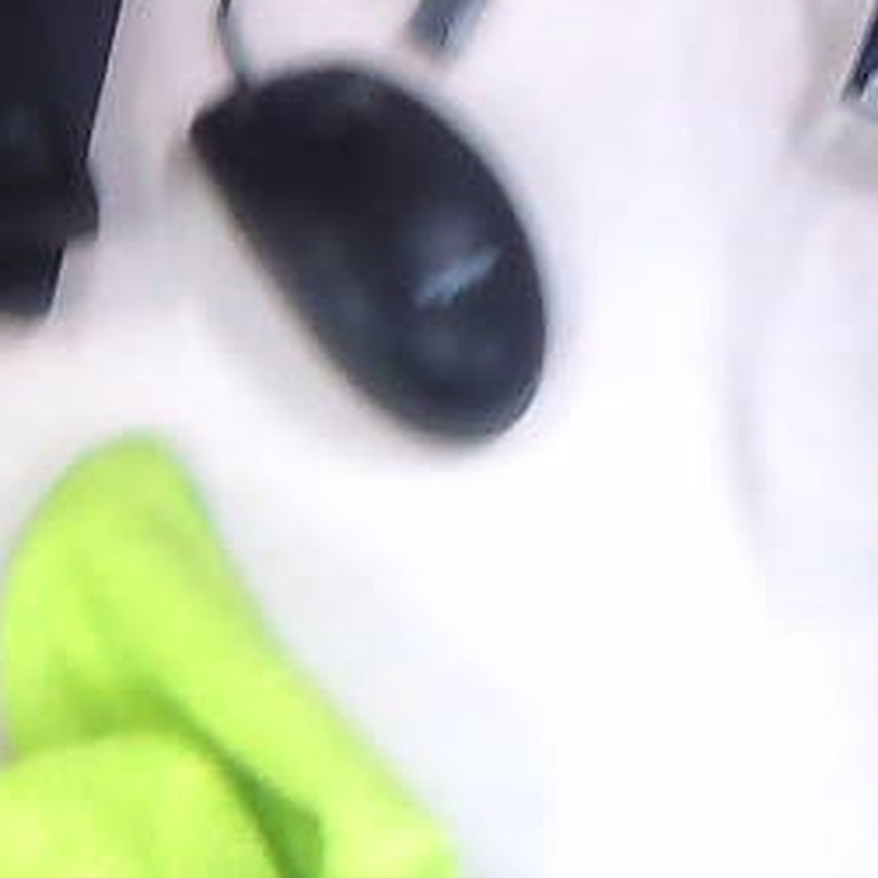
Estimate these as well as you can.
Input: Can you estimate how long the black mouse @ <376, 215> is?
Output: roughly 4.0 in
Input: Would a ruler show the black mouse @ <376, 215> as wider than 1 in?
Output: yep
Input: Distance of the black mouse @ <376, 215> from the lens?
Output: roughly 14.3 in
